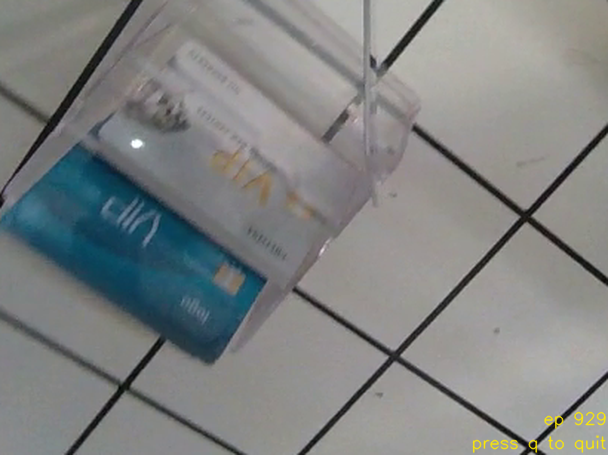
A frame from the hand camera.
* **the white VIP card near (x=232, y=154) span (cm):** 9.0
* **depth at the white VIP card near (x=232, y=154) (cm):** 22.4
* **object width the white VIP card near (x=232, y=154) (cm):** 5.7
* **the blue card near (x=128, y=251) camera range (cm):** 21.1
